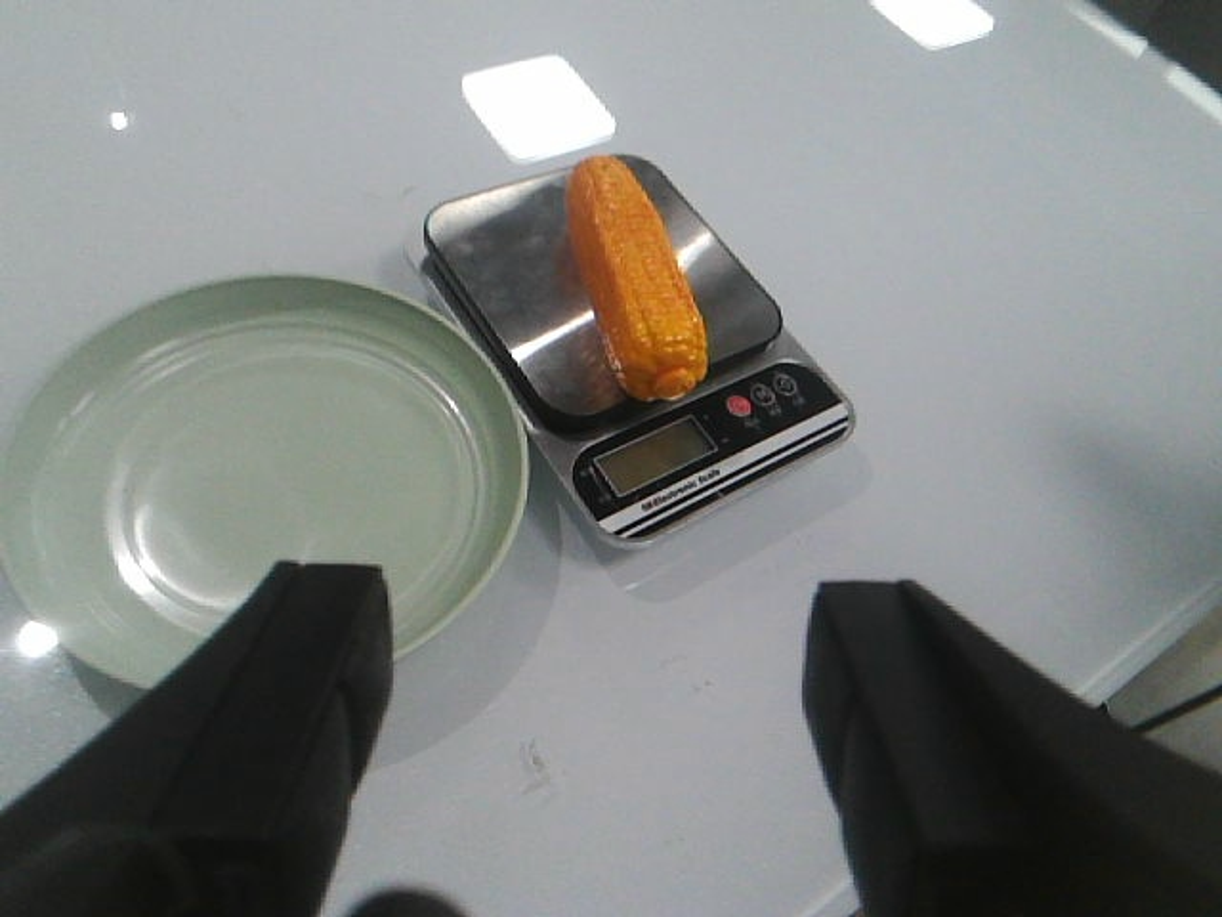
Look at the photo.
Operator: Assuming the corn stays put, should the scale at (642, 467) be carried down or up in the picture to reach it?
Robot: Up
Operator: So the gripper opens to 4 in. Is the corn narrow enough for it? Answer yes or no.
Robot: Yes
